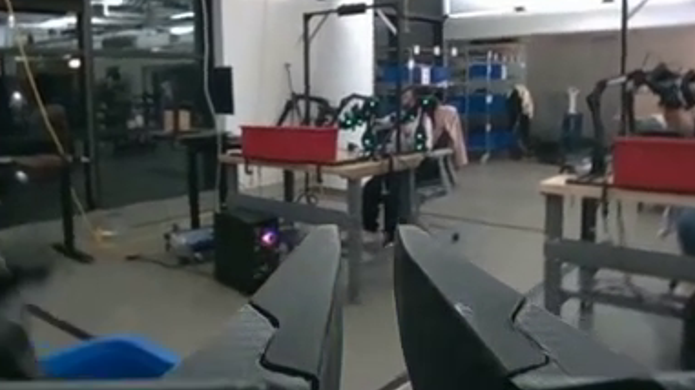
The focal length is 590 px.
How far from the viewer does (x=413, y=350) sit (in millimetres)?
95

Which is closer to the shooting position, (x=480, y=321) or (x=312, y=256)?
(x=480, y=321)

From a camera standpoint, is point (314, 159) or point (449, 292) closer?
point (449, 292)

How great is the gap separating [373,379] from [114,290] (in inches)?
79.95

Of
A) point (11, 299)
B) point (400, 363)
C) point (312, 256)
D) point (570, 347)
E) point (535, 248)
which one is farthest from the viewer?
point (535, 248)

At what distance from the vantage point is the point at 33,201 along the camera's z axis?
5.117 metres

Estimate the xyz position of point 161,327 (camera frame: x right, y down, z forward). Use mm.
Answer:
(-1063, 747, 3417)

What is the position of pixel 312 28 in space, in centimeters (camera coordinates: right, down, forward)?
(-29.3, -140.1, 489.1)

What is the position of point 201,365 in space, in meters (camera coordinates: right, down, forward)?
(-0.015, 0.018, 0.063)

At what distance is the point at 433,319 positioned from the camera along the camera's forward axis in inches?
3.29

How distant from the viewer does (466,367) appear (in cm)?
7.2

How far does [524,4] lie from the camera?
5.618 metres

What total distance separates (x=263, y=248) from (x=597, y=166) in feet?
6.585

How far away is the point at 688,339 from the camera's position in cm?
248.6

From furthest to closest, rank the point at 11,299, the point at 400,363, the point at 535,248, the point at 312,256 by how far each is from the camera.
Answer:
the point at 535,248 → the point at 400,363 → the point at 11,299 → the point at 312,256

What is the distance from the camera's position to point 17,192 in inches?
197.14

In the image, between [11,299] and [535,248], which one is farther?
[535,248]

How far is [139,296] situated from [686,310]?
3044 millimetres

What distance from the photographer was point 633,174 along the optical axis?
271.8cm

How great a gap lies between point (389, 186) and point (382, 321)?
3.208 feet

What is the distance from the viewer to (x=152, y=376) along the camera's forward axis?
63.2 centimetres

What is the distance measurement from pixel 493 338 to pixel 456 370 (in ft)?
0.035

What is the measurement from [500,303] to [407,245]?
0.024 metres
